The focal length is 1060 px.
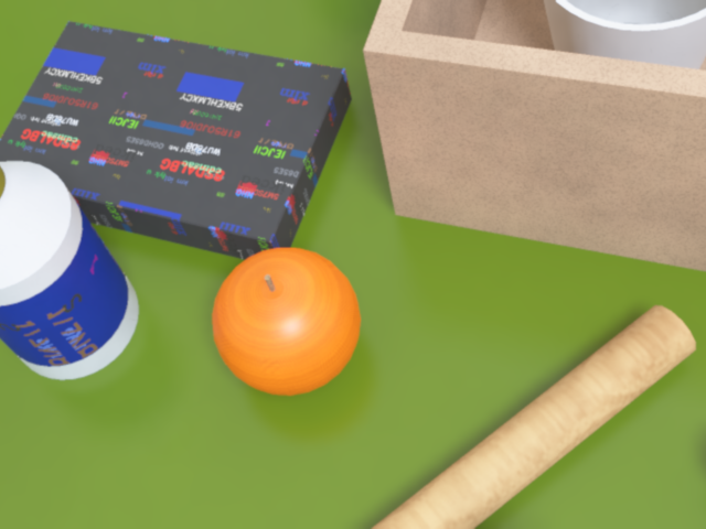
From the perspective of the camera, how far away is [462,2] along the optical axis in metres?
0.509

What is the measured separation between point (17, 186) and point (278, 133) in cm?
14.2

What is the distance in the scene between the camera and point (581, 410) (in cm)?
42.6

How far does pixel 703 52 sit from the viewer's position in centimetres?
47.5

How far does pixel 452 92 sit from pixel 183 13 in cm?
23.9

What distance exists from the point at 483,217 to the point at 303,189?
0.087 meters

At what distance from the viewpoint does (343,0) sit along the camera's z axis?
585mm

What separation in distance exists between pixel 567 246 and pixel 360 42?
0.543ft

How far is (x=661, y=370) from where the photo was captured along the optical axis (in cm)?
43.6

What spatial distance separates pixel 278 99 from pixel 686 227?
0.203 m

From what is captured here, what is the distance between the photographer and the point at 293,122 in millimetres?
515

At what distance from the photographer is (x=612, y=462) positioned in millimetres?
438

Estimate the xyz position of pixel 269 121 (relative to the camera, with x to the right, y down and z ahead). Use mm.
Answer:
(-41, -70, 517)

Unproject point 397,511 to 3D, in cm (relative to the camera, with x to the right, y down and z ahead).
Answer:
(1.8, 9.8, 41.8)

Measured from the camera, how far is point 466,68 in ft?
1.312

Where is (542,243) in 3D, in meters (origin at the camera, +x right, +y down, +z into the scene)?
(0.088, -0.010, 0.493)

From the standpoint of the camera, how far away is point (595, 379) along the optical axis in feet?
1.410

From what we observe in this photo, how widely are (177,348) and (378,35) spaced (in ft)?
0.583
